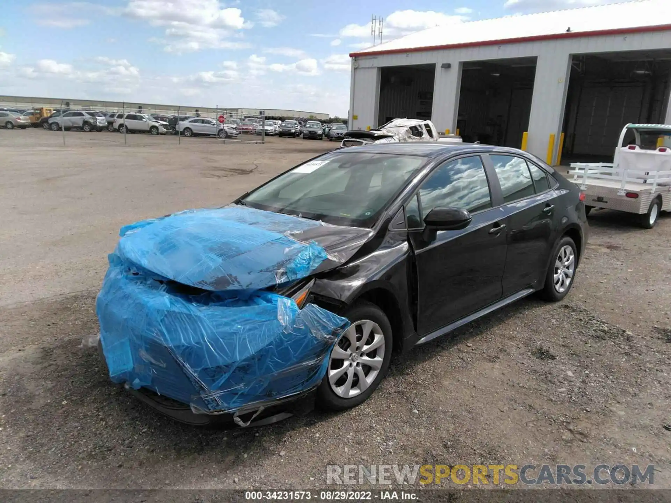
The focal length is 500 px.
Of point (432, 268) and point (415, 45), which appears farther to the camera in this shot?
point (415, 45)

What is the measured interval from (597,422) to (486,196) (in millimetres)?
1913

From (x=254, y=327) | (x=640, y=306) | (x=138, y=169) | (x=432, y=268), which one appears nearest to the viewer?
(x=254, y=327)

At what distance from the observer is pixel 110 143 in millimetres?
28094

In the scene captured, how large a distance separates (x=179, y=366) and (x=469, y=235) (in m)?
2.40

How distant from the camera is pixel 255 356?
254 centimetres

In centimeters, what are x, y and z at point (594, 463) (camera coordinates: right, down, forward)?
(147, 120, 281)

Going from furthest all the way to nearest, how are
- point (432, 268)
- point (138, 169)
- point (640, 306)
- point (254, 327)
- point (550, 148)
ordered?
point (550, 148), point (138, 169), point (640, 306), point (432, 268), point (254, 327)

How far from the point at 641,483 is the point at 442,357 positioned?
5.27 feet

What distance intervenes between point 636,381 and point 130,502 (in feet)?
11.5

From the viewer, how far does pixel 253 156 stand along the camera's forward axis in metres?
23.4

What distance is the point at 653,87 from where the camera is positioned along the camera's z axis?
2803 cm

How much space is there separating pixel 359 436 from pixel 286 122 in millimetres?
45175

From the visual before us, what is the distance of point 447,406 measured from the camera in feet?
10.9

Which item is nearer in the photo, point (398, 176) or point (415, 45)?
point (398, 176)

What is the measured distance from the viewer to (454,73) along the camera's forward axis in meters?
23.8

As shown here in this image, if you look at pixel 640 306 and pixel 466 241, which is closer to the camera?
pixel 466 241

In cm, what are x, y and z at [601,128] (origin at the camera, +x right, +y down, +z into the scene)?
(1650, -767, 3080)

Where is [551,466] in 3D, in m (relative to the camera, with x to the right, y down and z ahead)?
(1.21, 1.21, 2.79)

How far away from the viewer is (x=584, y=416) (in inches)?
128

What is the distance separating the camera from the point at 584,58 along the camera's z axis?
23.4 metres

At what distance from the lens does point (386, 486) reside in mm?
2609

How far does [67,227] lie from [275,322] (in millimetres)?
6716
